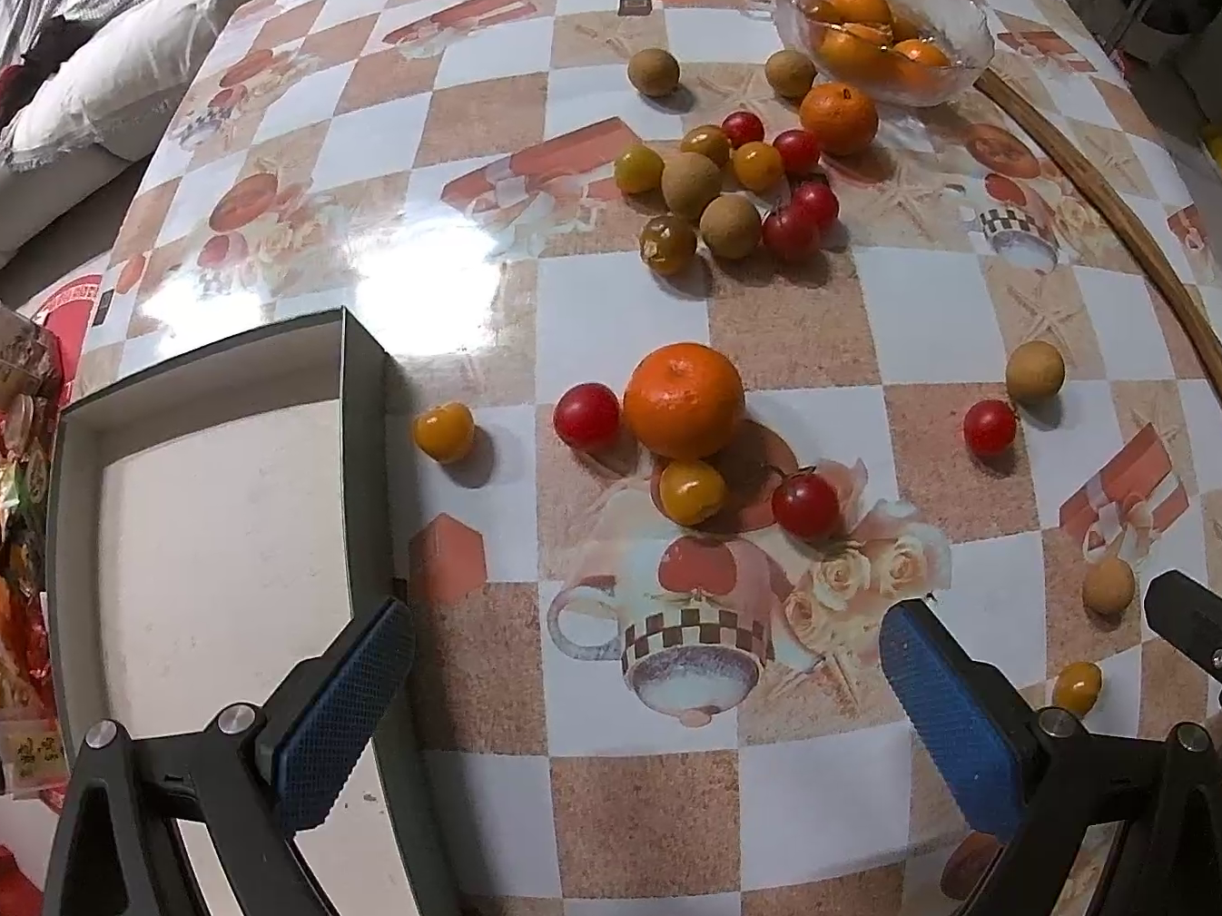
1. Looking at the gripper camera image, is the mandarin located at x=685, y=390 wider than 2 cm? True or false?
true
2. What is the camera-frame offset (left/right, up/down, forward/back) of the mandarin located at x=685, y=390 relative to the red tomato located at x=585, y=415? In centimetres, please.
right 3.2 cm, up 0.7 cm, back 1.4 cm
